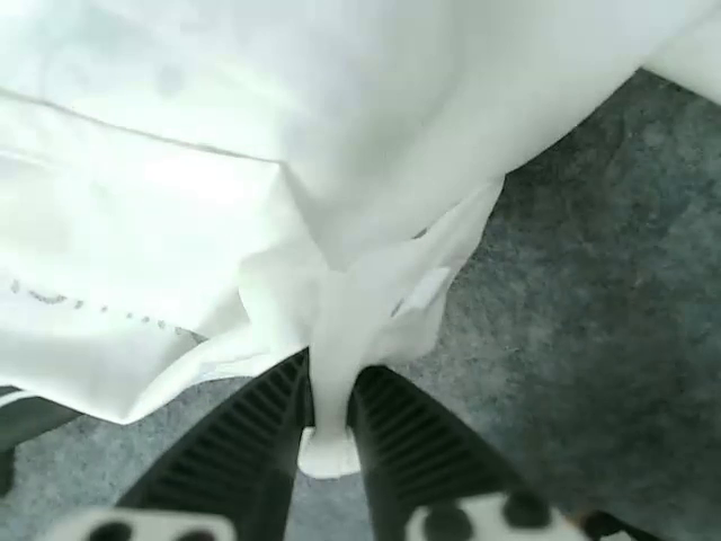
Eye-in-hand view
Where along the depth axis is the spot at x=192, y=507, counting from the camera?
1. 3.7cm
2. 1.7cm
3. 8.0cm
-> 3
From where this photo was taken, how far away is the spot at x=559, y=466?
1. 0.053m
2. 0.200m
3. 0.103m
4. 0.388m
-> 2
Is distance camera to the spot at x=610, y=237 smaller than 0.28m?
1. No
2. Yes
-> 2
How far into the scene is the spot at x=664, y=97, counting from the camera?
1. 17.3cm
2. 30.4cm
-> 1
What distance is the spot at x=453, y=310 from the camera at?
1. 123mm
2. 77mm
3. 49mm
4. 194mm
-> 4
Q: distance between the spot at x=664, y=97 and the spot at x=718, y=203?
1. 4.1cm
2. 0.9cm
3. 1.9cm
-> 1
